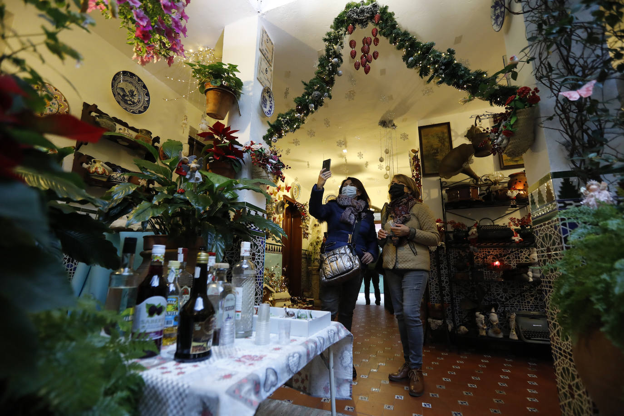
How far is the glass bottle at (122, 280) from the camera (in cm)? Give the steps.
Endpoints: (125, 237), (116, 324)
Actual span ≈ 26.0 cm
Span in pixels = √((125 - 116)² + (324 - 237)²) = 87 px
Focal length ≈ 290 px
Depth = focal length × actual span / span in pixels = 290 × 26.0 / 87 = 86.7 cm
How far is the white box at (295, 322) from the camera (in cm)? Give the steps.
Endpoints: (269, 319), (330, 323)
Actual span ≈ 21.8 cm
Span in pixels = √((330 - 269)² + (323 - 319)²) = 61 px
Depth = focal length × actual span / span in pixels = 290 × 21.8 / 61 = 103.6 cm
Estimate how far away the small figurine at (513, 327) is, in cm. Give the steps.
Endpoints: (511, 312), (514, 340)
Actual span ≈ 29.2 cm
Span in pixels = √((514 - 511)² + (340 - 312)²) = 28 px
Depth = focal length × actual span / span in pixels = 290 × 29.2 / 28 = 302.4 cm
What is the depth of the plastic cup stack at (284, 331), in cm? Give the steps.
Endpoints: (284, 319), (284, 344)
Actual span ≈ 8.2 cm
Span in pixels = 344 - 319 = 25 px
Depth = focal length × actual span / span in pixels = 290 × 8.2 / 25 = 95.1 cm
